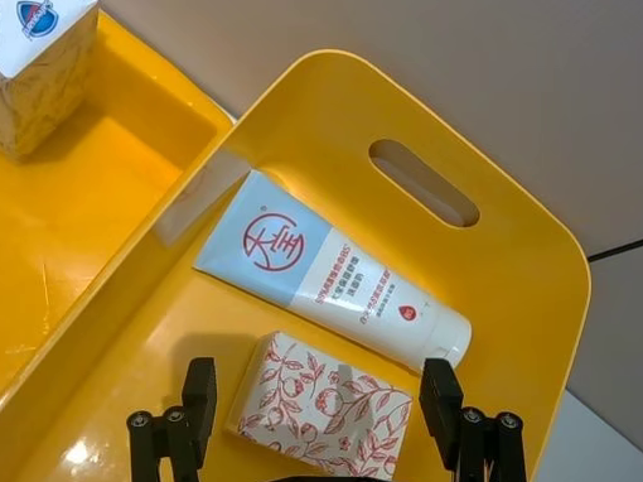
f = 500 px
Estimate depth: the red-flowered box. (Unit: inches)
11.2 inches
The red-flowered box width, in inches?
2.4 inches
